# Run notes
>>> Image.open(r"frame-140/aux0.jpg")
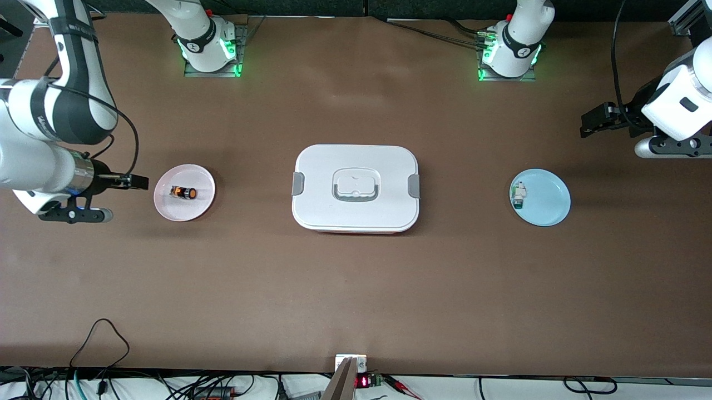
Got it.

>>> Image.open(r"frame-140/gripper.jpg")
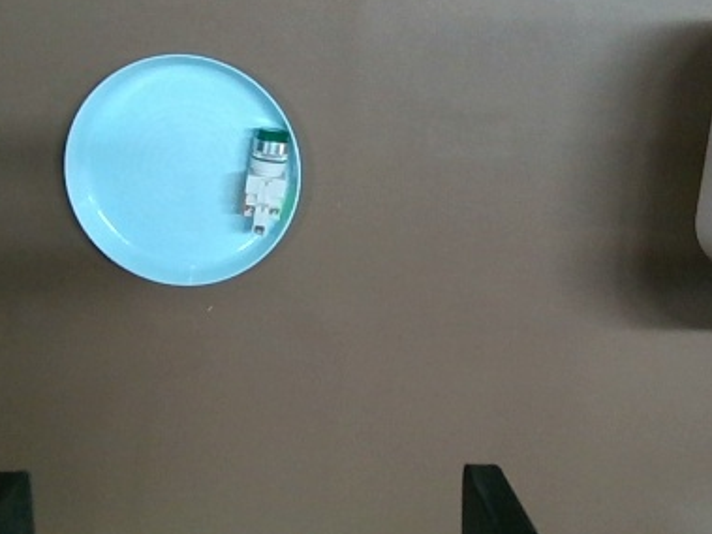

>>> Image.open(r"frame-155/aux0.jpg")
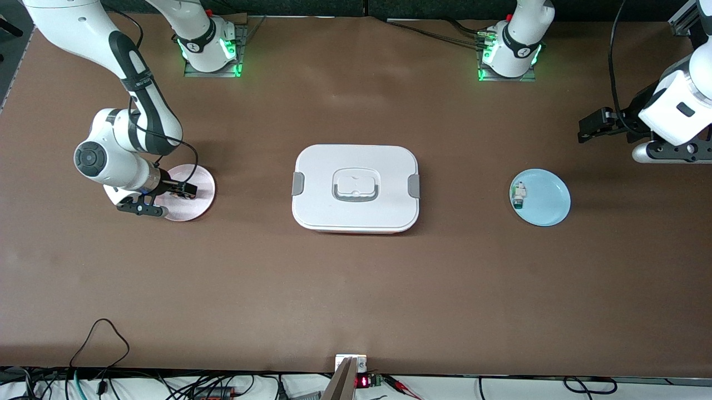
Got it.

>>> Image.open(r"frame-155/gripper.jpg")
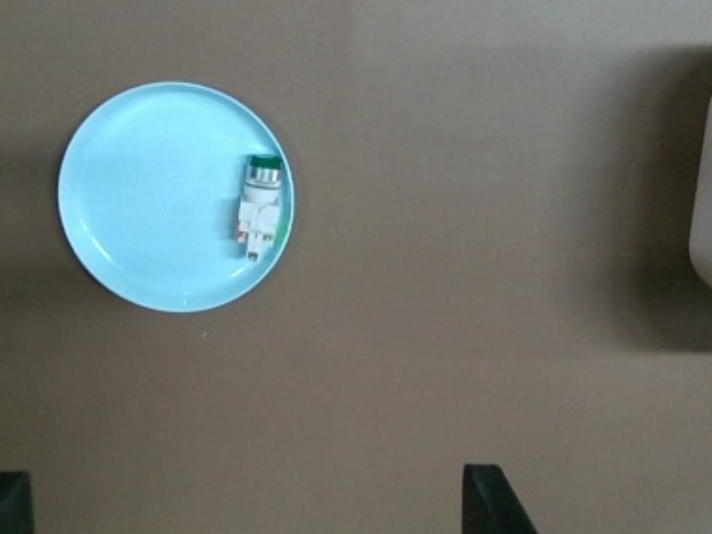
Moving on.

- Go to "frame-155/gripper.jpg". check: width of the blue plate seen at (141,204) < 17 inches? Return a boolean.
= True
